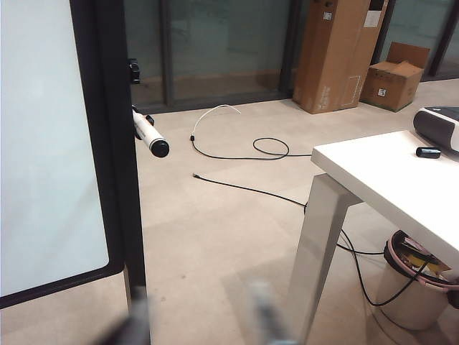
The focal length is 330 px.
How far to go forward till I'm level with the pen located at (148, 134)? 7.4 in
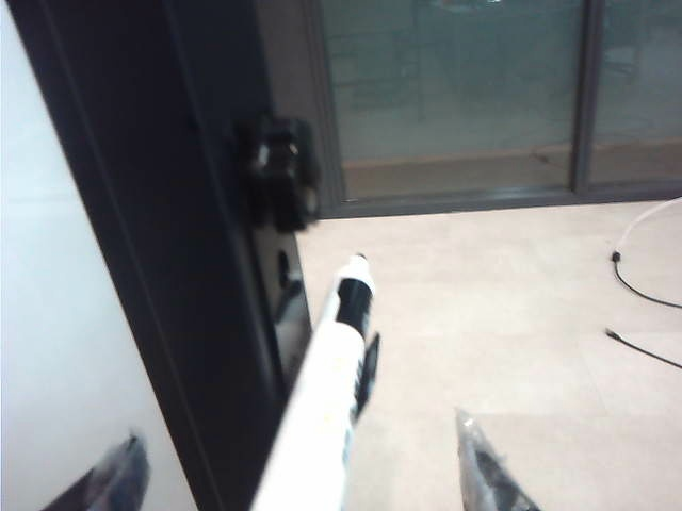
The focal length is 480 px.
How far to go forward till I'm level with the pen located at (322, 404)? 0.3 in
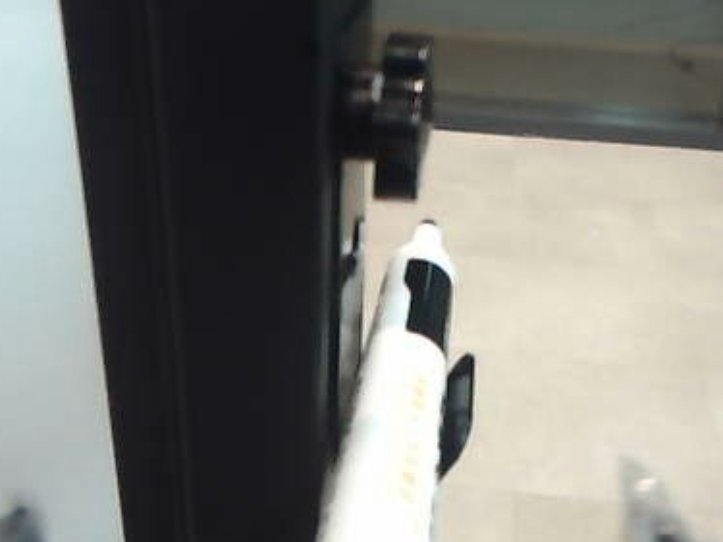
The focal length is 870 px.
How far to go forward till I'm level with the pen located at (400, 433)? 1.0 in
